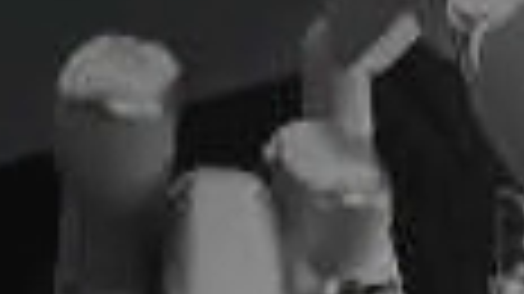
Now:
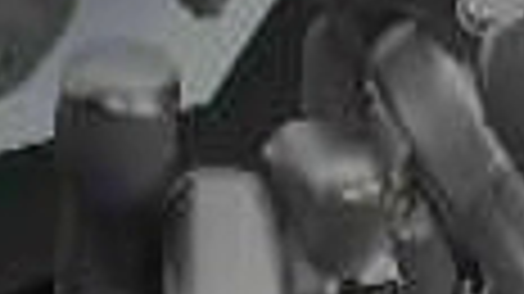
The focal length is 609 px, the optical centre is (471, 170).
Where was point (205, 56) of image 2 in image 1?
out of view
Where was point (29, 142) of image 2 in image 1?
out of view
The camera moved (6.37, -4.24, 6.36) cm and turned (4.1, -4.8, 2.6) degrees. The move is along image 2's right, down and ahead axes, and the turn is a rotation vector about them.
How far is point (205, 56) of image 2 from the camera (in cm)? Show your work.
Same point in image 1: out of view, so can't triangulate
Estimated depth: about 26.9 cm
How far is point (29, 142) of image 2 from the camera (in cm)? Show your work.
Same point in image 1: out of view, so can't triangulate
Estimated depth: about 21.0 cm
